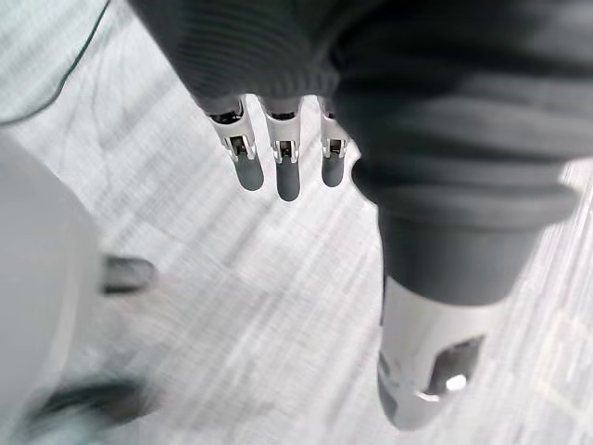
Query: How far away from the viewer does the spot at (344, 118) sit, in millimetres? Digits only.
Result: 58
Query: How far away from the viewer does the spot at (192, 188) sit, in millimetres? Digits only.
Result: 548
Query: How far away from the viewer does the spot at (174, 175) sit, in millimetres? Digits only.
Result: 540
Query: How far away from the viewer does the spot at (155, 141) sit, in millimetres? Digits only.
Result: 536
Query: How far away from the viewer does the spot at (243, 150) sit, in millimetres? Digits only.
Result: 155
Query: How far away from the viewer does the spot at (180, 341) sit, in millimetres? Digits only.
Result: 517
